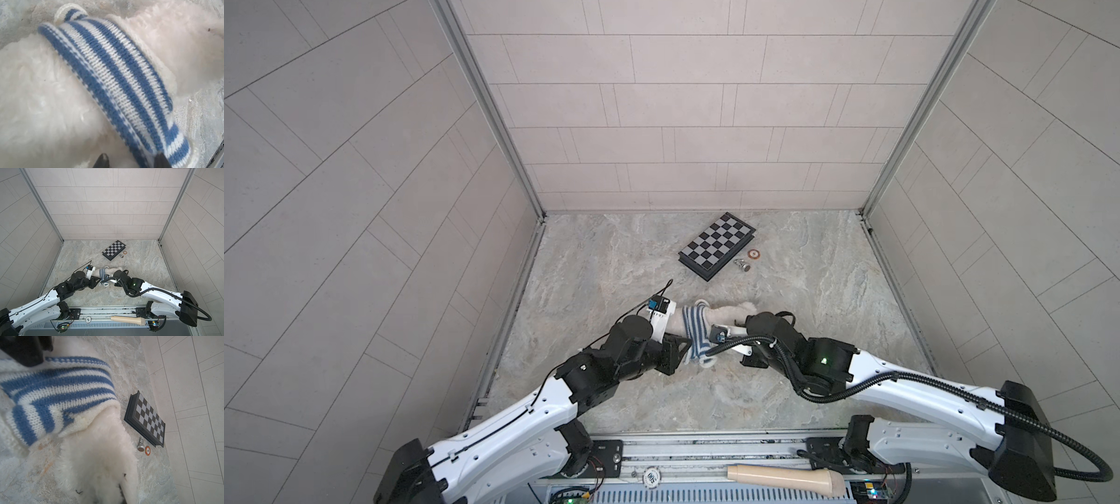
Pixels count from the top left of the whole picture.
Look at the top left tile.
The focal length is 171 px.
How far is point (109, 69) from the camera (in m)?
0.107
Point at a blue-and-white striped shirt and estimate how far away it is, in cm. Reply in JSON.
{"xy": [111, 64], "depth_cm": 10.8}
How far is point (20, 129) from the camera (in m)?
0.096
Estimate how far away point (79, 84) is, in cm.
10.5
